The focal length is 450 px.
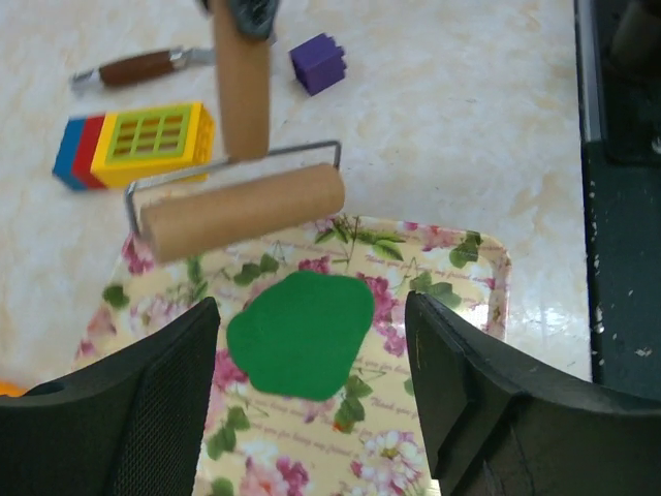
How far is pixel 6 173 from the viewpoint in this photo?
1.450 feet

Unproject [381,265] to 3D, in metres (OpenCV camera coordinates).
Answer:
(0.038, 0.013, 0.335)

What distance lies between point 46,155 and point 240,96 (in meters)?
0.361

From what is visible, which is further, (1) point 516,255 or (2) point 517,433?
(1) point 516,255

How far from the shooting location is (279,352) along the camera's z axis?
0.312m

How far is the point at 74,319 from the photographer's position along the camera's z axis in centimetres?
35.7

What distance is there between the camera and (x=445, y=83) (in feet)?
1.322

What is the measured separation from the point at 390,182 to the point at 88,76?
0.346 meters

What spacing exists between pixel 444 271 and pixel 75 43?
500mm

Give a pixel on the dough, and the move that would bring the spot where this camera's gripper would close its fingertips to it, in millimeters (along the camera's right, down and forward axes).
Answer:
(302, 335), offset (-16, 42, 166)

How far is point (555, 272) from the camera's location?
31.6 cm

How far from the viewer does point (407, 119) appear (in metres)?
0.392

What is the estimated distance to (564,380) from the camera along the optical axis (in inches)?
3.43

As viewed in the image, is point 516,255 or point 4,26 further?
point 4,26

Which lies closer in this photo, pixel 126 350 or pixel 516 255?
pixel 126 350

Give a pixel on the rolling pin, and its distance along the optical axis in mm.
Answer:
(240, 212), 217 mm

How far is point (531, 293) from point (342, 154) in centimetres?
18.7

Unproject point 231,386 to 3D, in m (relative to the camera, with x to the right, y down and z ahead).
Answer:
(-0.069, 0.097, 0.311)

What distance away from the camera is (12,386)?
32.4 cm
